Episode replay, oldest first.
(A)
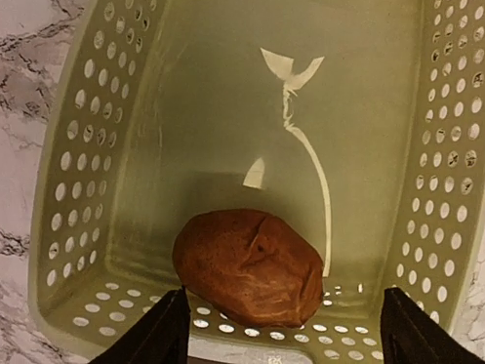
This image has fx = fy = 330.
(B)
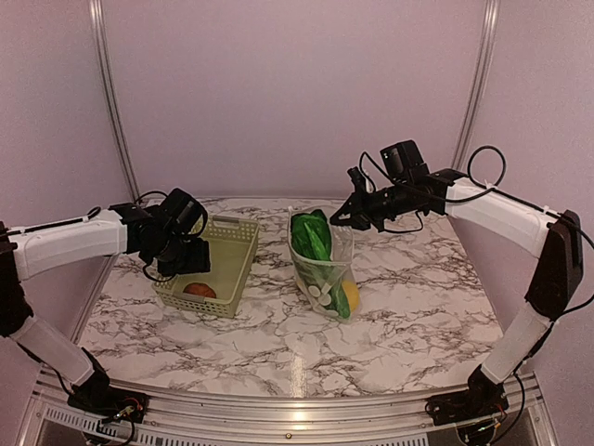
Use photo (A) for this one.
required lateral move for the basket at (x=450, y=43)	right
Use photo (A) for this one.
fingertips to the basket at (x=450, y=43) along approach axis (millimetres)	139
